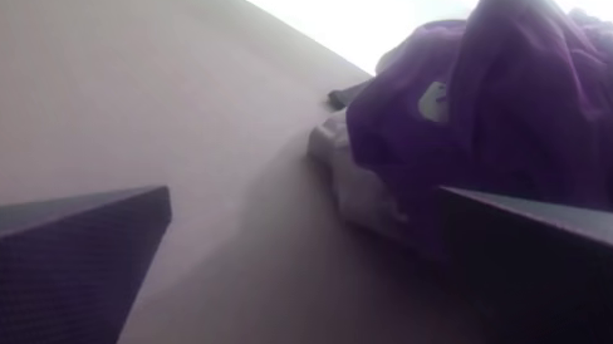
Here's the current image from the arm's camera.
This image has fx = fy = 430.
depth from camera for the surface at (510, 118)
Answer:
17.8 centimetres
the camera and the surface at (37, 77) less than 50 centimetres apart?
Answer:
Yes
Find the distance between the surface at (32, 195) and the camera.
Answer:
19.5 centimetres
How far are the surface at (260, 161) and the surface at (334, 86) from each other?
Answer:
19.1 centimetres
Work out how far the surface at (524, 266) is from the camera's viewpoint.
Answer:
7.1 centimetres
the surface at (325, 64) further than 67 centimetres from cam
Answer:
No
